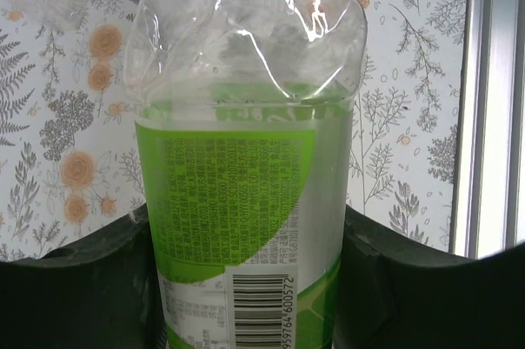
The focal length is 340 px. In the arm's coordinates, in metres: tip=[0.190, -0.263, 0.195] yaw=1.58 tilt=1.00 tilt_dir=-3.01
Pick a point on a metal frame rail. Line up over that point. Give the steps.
Metal frame rail: at (482, 94)
Spot straight below the gripper: (248, 189)
Error right in the picture ≈ 0.181 m
Error up in the picture ≈ 0.086 m
Picture right, in the arm's axes = (cos(yaw), sin(yaw)) = (cos(1.58), sin(1.58)) = (-0.009, 1.000)
Picture up, in the arm's axes = (-sin(yaw), cos(yaw)) = (-1.000, -0.009)
Move = error right × picture right + error up × picture up = 0.181 × (-0.009, 1.000) + 0.086 × (-1.000, -0.009) = (-0.088, 0.180) m
Target = tip + move = (0.190, -0.263) + (-0.088, 0.180) = (0.102, -0.083) m
Length of the move = √((-0.088)² + 0.180²) = 0.200 m
Already lined up (within 0.02 m)? 0.200 ≥ 0.02, so no
